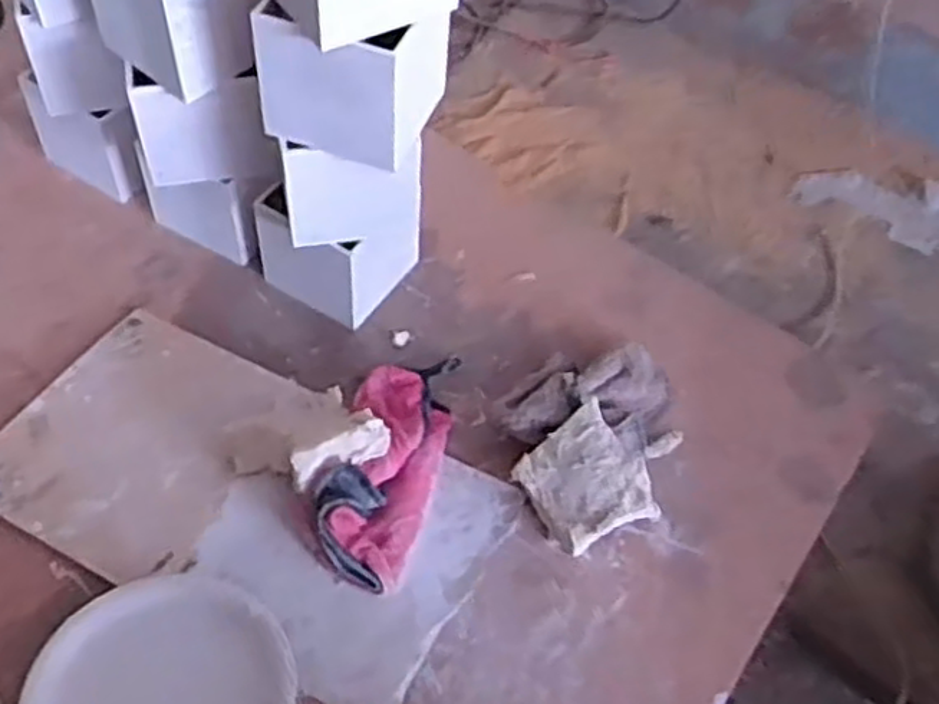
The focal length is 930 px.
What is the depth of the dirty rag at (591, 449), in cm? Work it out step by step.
Endpoints: (556, 356), (631, 522)
Actual span ≈ 15.9 cm
Apparent span = sqrt((631 - 556)^2 + (522 - 356)^2) = 182 px
Depth = focal length * actual span / apparent span = 930 * 15.9 / 182 = 81.2 cm
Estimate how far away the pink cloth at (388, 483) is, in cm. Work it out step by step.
Endpoints: (453, 357), (355, 585)
Actual span ≈ 20.9 cm
Apparent span = sqrt((453 - 355)^2 + (585 - 357)^2) = 248 px
Depth = focal length * actual span / apparent span = 930 * 20.9 / 248 = 78.4 cm
